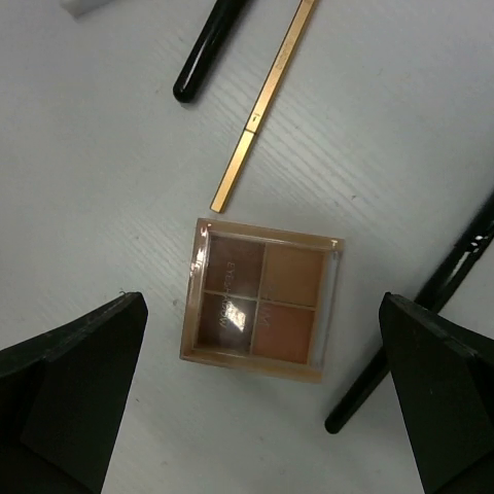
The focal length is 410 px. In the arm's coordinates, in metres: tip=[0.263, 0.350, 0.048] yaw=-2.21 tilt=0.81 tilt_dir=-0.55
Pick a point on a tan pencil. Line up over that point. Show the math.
Tan pencil: pixel (263, 98)
Going straight down, the gripper lands at: (269, 286)
Error right in the image ≈ -0.002 m
Error up in the image ≈ 0.086 m
Image right, in the arm's axes = (cos(yaw), sin(yaw)) = (cos(-2.21), sin(-2.21)) = (-0.597, -0.803)
Image up, in the arm's axes = (-sin(yaw), cos(yaw)) = (0.803, -0.597)
Move = error right × image right + error up × image up = -0.002 × (-0.597, -0.803) + 0.086 × (0.803, -0.597) = (0.070, -0.050) m
Target = tip + move = (0.263, 0.350) + (0.070, -0.050) = (0.333, 0.300) m
Distance to move = √(0.070² + (-0.050)²) = 0.086 m
Lined up to begin with (within 0.02 m)? 0.086 ≥ 0.02, so no
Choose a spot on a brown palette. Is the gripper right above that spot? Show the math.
Brown palette: pixel (263, 298)
Going straight down, the gripper lands at: (269, 286)
Error right in the image ≈ -0.002 m
Error up in the image ≈ -0.005 m
Image right, in the arm's axes = (cos(yaw), sin(yaw)) = (cos(-2.21), sin(-2.21)) = (-0.597, -0.803)
Image up, in the arm's axes = (-sin(yaw), cos(yaw)) = (0.803, -0.597)
Move = error right × image right + error up × image up = -0.002 × (-0.597, -0.803) + (-0.005) × (0.803, -0.597) = (-0.003, 0.005) m
Target = tip + move = (0.263, 0.350) + (-0.003, 0.005) = (0.260, 0.355) m
Distance to move = √((-0.003)² + 0.005²) = 0.006 m
Lined up (within 0.02 m)? 0.006 < 0.02, so yes
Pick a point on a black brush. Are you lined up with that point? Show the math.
Black brush: pixel (469, 258)
Going straight down, the gripper lands at: (269, 286)
Error right in the image ≈ 0.088 m
Error up in the image ≈ 0.014 m
Image right, in the arm's axes = (cos(yaw), sin(yaw)) = (cos(-2.21), sin(-2.21)) = (-0.597, -0.803)
Image up, in the arm's axes = (-sin(yaw), cos(yaw)) = (0.803, -0.597)
Move = error right × image right + error up × image up = 0.088 × (-0.597, -0.803) + 0.014 × (0.803, -0.597) = (-0.041, -0.079) m
Target = tip + move = (0.263, 0.350) + (-0.041, -0.079) = (0.222, 0.271) m
Distance to move = √((-0.041)² + (-0.079)²) = 0.089 m
Lined up (within 0.02 m)? 0.089 ≥ 0.02, so no
